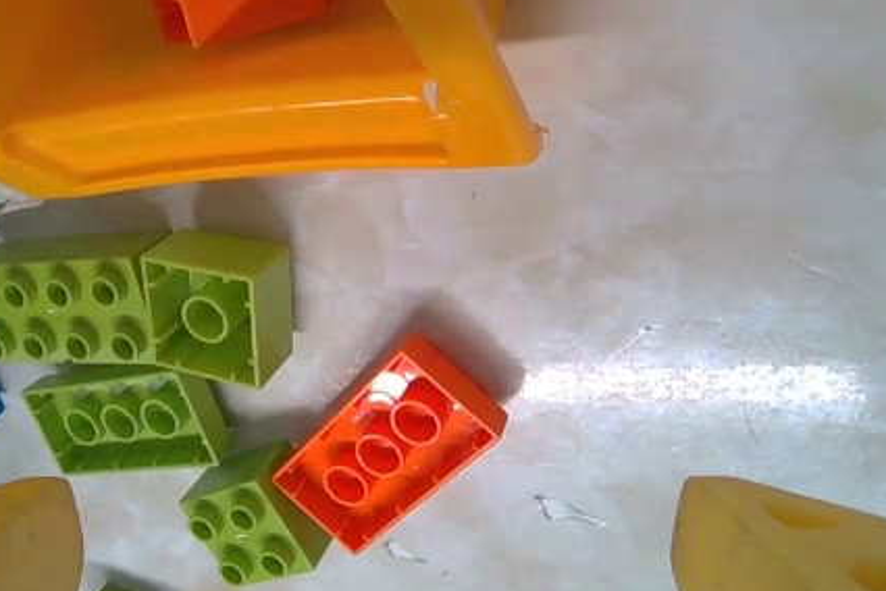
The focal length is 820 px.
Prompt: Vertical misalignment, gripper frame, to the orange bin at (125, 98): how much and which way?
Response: 2.1 centimeters up

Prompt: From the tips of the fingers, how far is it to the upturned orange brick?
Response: 11.5 centimeters

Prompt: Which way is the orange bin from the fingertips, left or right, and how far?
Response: 4.9 centimeters left

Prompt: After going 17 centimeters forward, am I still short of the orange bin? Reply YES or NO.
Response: NO

